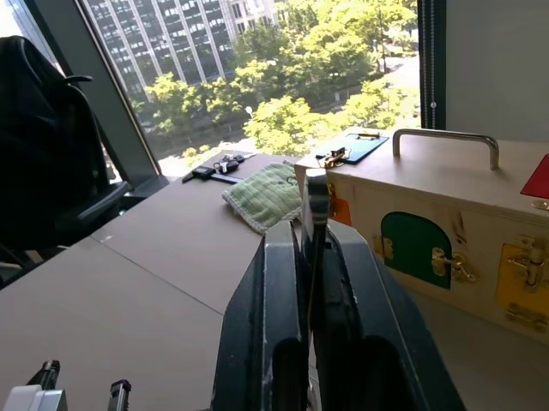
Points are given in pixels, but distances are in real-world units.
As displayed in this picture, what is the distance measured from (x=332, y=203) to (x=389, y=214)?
2.73 inches

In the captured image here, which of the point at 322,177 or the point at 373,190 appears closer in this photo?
the point at 322,177

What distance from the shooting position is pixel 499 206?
252mm

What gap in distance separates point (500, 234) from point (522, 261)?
0.026 metres

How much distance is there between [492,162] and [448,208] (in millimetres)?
61

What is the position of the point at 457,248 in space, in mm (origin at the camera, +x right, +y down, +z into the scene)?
(162, 35, 290)

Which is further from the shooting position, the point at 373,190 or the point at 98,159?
the point at 98,159

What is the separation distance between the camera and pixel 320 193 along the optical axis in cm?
6.8

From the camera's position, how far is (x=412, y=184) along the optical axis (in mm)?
302

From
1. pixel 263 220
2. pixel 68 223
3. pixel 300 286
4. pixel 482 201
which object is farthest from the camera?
pixel 68 223

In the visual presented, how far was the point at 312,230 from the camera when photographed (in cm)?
7.0

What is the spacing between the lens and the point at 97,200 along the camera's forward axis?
0.899 m

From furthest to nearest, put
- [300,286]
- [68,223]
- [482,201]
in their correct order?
[68,223]
[482,201]
[300,286]

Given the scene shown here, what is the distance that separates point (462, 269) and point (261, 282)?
288mm

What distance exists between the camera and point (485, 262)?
27.8 centimetres

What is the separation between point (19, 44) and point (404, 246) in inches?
40.04

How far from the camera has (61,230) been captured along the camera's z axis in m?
0.853

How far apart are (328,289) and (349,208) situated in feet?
0.993

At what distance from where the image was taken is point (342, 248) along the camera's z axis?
0.247 ft

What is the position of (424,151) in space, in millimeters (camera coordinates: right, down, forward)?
(158, -58, 345)

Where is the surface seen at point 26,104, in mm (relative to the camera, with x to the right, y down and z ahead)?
(-615, -262, 854)

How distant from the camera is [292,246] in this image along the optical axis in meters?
0.080

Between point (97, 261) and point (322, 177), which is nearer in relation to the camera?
point (322, 177)
